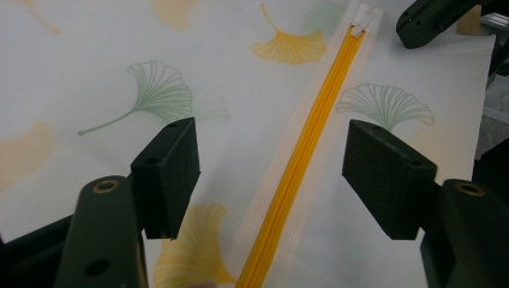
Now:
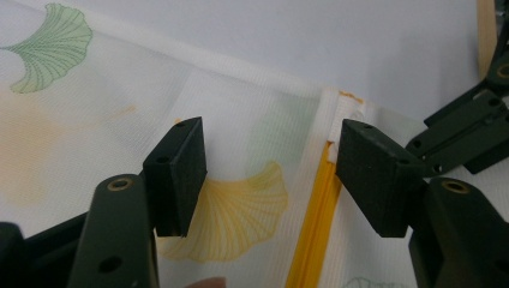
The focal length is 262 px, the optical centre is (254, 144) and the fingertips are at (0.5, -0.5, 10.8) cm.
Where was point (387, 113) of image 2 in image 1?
[389, 16]
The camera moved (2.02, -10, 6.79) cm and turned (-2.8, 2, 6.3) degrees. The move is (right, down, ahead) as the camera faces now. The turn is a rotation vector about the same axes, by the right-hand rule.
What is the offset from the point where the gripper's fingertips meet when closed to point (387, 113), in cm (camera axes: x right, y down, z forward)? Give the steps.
Same point in image 1: (389, 16)
Lens distortion: small
With the camera's turn undone = (389, 16) rotated by (2.8, -2, -6.3) degrees = (365, -12)
Shift in y = -12 − 113 = -125 px
Pixels from centre = -12 − 144 = -156 px
Depth = (focal length × move down − pixels from centre × move ahead) / shift = (262 × (-10) − (-156) × 6.79) / (-125) = (-2620 − (-1059.24)) / (-125) = -1560.76 / (-125) = 12.5 cm
Right of the camera = (x − centre x) × depth / focal length = (387 − 254) × 12.5 / 262 = 6.3 cm
Down from the camera = (y − centre y) × depth / focal length = (113 − 144) × 12.5 / 262 = -1.5 cm
Offset = (right, down, depth) − fingertips = (6.3, -1.5, 12.5) − (0.5, -0.5, 10.8) = (5.8, -1.0, 1.7) cm
Between the fingers? no
